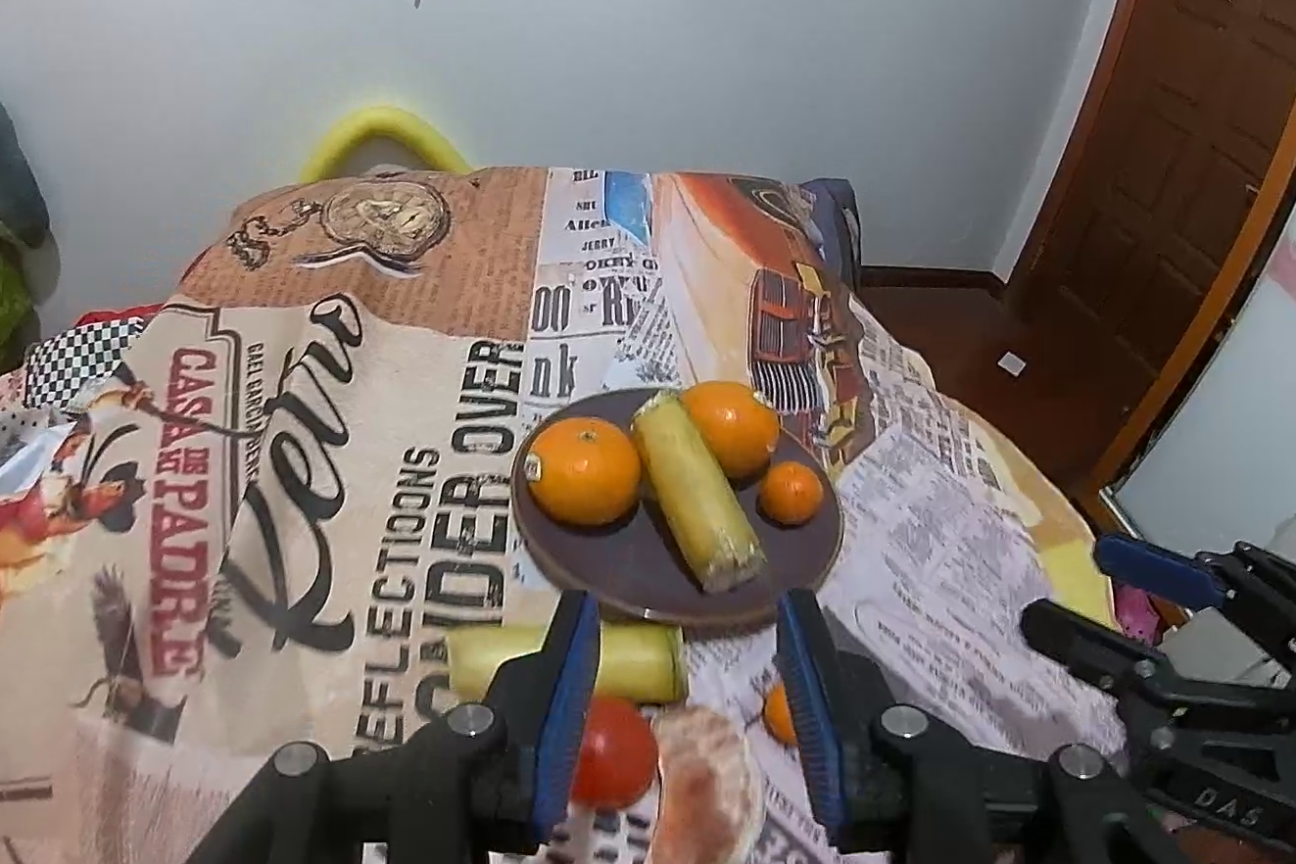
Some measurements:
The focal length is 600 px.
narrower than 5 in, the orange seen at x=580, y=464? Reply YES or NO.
YES
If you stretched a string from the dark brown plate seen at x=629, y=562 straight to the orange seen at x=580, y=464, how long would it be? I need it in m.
0.059 m
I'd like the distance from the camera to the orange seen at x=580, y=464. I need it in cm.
30.8 cm
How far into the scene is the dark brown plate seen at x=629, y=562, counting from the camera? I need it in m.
0.319 m
